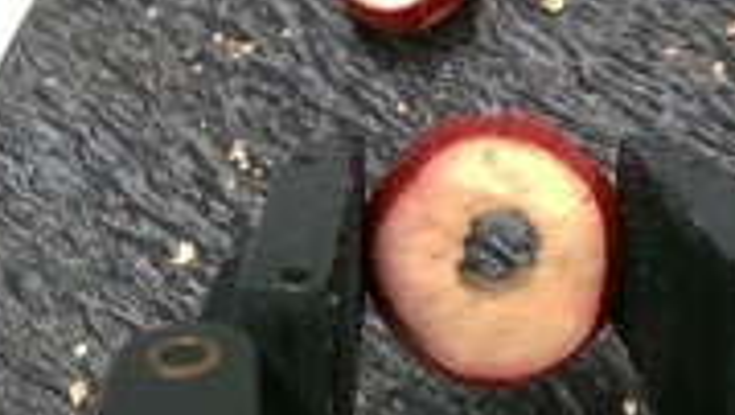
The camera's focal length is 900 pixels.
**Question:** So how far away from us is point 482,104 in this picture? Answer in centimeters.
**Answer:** 17.6 centimeters.

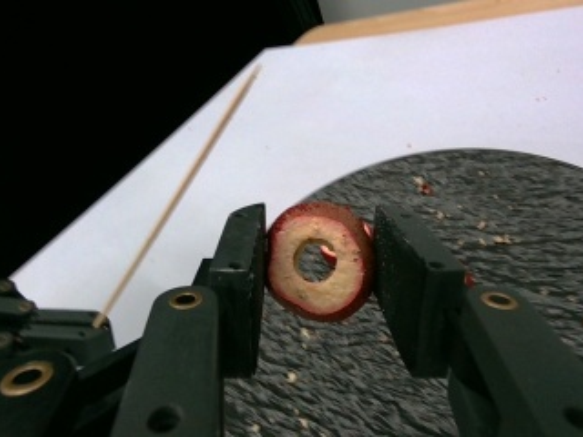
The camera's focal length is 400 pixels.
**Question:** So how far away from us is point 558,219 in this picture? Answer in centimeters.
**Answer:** 17.2 centimeters.

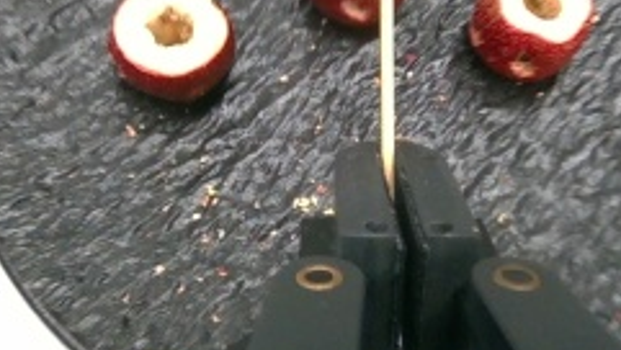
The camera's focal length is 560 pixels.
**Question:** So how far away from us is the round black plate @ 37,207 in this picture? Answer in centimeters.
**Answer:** 12.6 centimeters.

